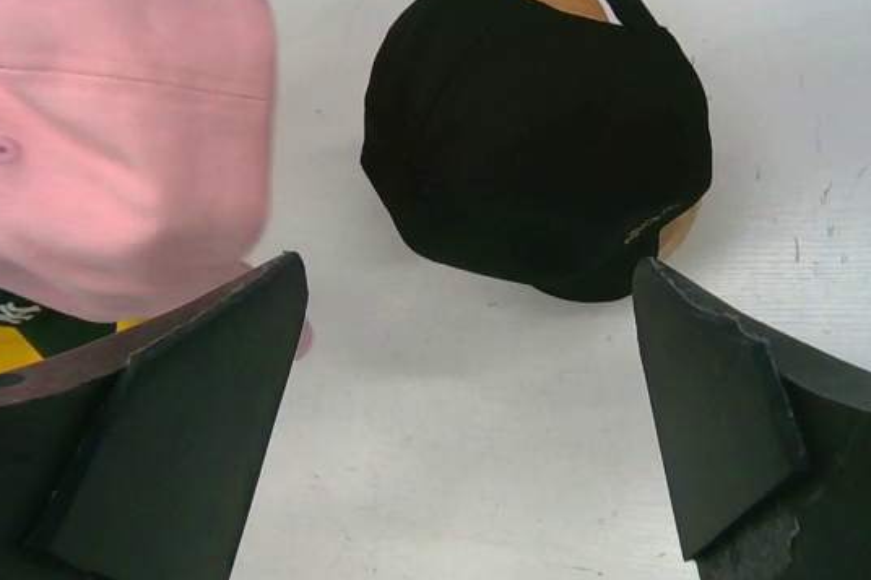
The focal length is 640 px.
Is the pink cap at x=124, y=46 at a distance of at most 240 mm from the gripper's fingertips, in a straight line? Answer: Yes
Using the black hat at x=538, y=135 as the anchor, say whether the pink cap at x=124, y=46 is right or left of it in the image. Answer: Left
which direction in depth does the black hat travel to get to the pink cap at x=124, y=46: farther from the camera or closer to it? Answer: Closer
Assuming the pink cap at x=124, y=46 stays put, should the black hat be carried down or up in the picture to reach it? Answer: Up
